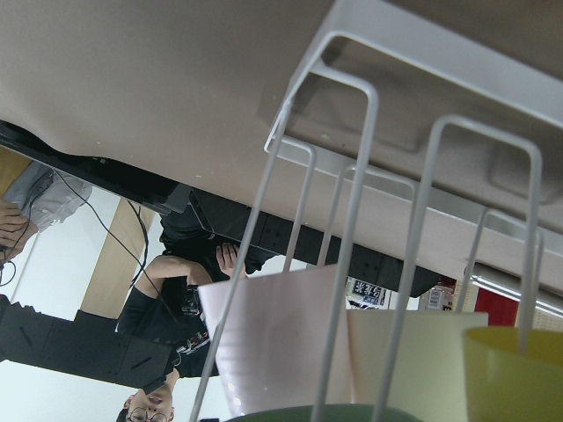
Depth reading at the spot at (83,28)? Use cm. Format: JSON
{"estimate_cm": 18.9}
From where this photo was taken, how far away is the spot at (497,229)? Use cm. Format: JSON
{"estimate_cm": 25.8}
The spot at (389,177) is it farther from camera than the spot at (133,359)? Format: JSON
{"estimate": false}
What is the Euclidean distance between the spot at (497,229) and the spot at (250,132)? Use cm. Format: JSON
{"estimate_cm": 16.8}
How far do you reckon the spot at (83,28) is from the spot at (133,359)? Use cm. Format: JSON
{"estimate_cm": 101.2}
